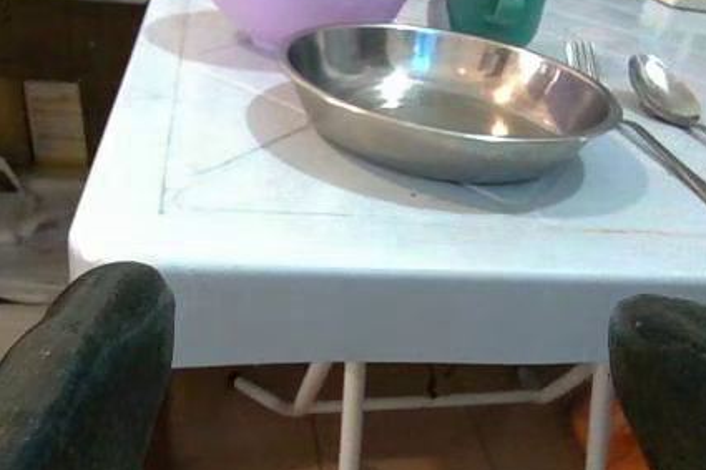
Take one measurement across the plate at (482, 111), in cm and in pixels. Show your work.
Actual size ≈ 13.3 cm
Edge pixels: (290, 80), (603, 132)
Apparent size = √((603 - 290)² + (132 - 80)²) = 317 px
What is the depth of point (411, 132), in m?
0.26
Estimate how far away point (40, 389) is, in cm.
6.5
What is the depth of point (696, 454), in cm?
7.9
